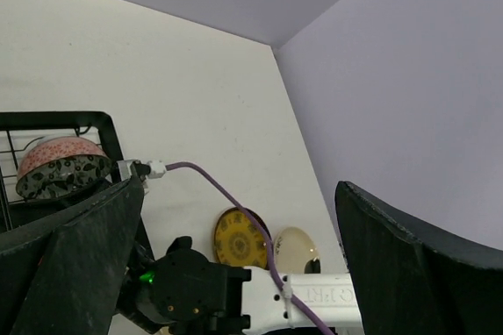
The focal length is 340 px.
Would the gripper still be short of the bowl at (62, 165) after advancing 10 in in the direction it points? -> No
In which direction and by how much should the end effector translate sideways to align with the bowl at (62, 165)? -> 9.2 in to the left
